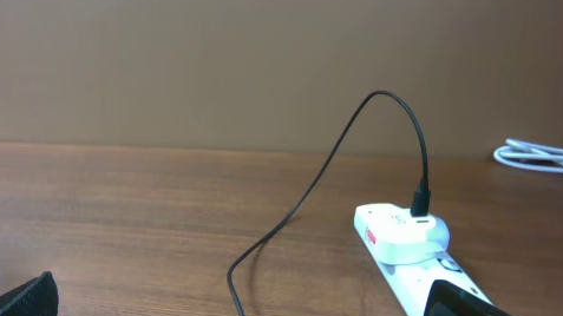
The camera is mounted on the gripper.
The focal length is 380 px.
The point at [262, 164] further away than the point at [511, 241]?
yes
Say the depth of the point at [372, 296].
35.1 cm
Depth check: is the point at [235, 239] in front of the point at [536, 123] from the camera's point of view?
yes
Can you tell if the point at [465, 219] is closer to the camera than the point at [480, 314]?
no
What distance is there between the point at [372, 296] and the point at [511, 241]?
18.8 cm
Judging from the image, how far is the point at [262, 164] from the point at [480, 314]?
51.9 cm
